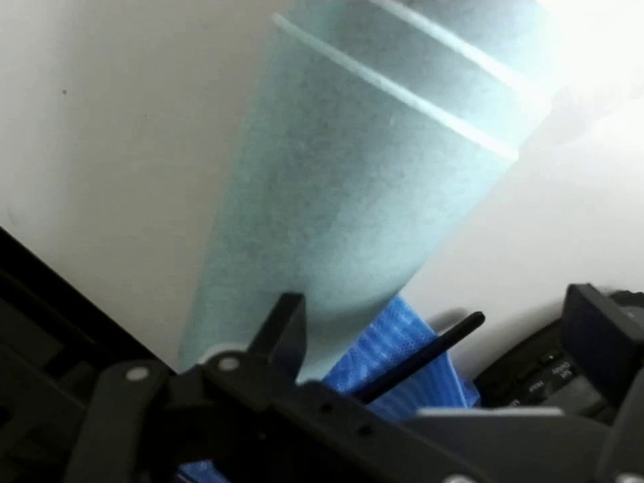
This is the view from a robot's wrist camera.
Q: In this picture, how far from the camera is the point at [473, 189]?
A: 13.9 centimeters
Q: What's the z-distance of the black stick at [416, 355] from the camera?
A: 23.1 centimeters
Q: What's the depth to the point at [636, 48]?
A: 20.7 centimeters
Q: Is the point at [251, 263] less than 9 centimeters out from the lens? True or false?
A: False
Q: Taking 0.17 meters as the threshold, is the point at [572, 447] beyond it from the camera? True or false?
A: False
